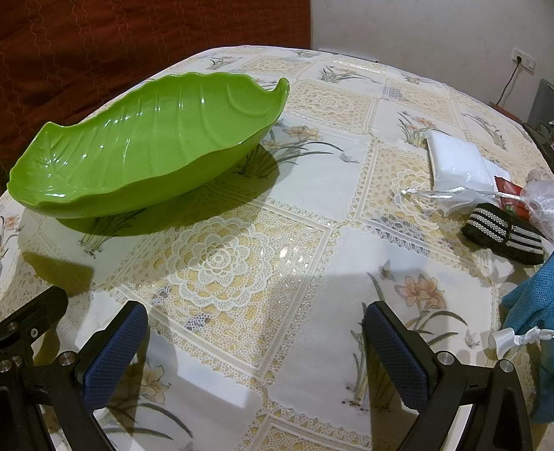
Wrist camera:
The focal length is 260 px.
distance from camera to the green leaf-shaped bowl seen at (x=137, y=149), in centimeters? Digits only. 19.1
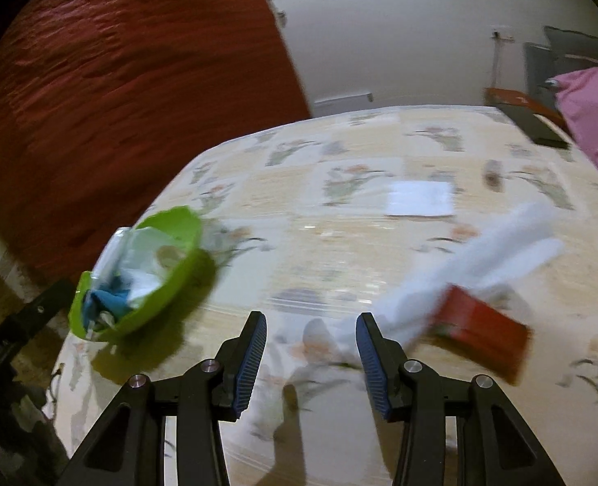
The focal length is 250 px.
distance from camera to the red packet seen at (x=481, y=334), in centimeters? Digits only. 10.7
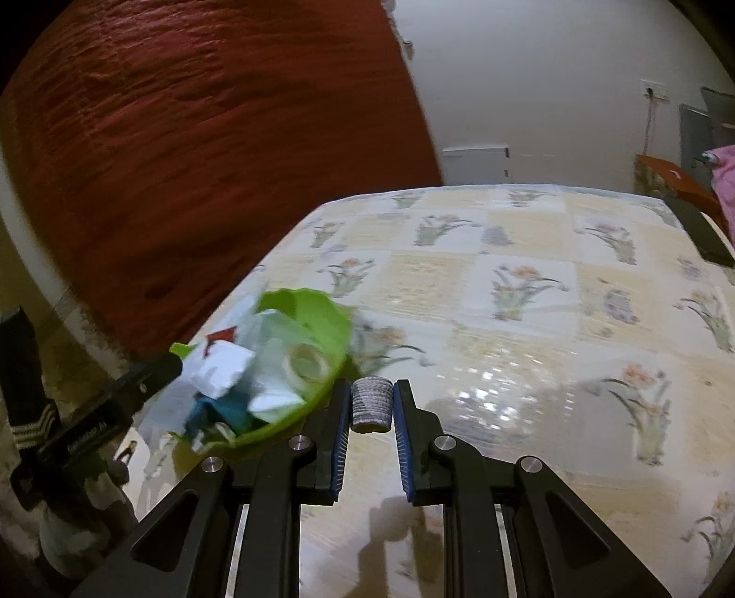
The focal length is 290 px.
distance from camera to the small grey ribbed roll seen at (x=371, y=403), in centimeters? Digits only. 10.7
